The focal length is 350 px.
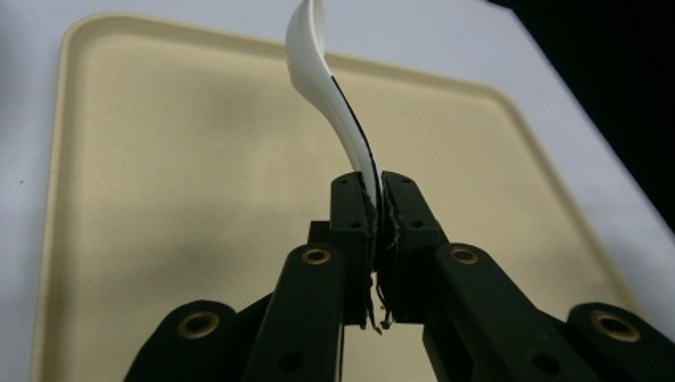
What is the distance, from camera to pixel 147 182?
6.54 inches

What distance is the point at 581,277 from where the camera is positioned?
28.1cm

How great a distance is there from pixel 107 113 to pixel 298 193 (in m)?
0.11

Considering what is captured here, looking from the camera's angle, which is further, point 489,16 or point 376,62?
point 489,16

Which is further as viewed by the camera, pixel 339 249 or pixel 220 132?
pixel 220 132

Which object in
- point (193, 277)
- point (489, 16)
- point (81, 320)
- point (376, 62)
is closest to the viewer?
point (81, 320)

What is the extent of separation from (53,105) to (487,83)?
15.37 inches

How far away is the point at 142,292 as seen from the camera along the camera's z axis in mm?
142

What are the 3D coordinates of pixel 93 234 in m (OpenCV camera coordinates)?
(-0.103, 0.018, 0.145)

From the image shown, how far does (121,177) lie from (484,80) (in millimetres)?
374

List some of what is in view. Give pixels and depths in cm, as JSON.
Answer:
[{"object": "glossy white spoon", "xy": [331, 88], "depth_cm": 10.3}]

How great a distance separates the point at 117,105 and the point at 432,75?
25.4 cm

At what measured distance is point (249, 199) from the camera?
0.18 m

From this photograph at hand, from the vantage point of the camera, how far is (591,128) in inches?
18.15

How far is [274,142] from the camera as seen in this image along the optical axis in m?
0.21

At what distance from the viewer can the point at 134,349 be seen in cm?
13.2

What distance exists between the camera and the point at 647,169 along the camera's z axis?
495 mm

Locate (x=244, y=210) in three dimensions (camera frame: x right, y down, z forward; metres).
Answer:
(-0.049, 0.010, 0.181)
